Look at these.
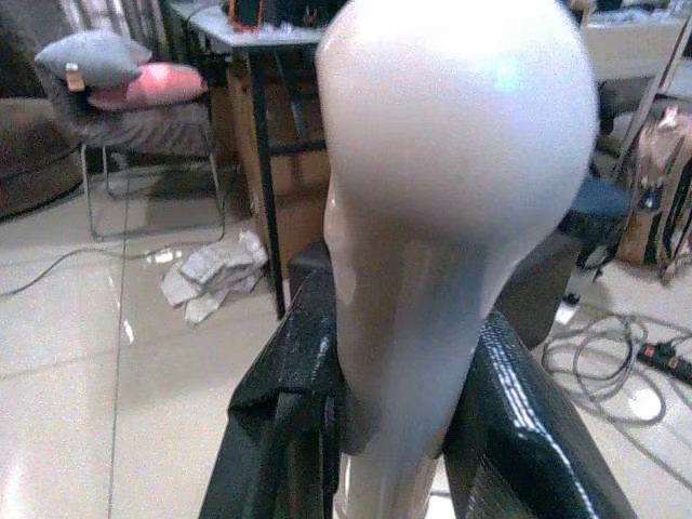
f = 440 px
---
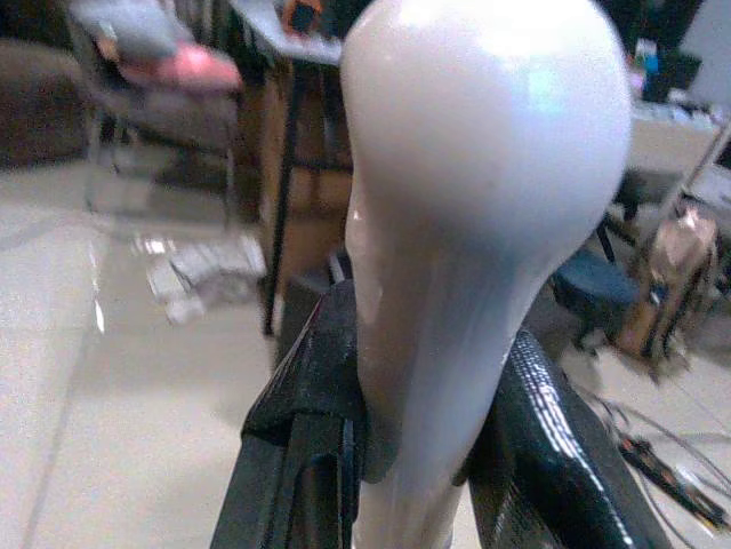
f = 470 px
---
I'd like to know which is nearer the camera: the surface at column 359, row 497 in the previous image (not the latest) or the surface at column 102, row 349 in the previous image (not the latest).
surface at column 359, row 497 in the previous image (not the latest)
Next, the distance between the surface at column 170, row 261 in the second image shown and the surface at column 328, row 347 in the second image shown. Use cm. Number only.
130.0
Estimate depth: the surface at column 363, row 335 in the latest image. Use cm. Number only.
6.1
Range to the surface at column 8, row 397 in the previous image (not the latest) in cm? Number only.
93.5
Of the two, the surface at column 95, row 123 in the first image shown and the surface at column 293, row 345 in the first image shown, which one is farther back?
surface at column 95, row 123 in the first image shown
